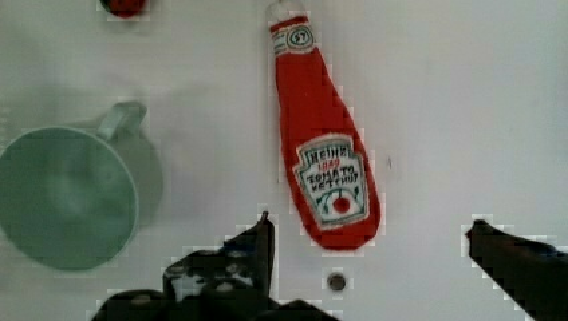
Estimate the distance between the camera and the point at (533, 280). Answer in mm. 128
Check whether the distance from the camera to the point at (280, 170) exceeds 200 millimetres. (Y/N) Y
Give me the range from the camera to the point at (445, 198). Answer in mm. 367
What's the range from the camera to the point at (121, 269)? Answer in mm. 357
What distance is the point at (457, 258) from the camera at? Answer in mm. 361
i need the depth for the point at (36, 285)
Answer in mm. 355
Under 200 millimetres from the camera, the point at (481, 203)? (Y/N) N
